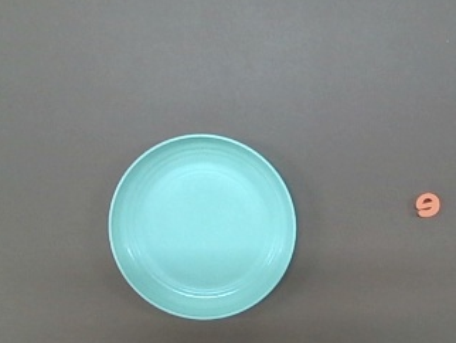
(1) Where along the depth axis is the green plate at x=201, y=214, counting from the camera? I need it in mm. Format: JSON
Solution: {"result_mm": 593}
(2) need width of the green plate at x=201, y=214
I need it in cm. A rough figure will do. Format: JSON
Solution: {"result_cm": 20}
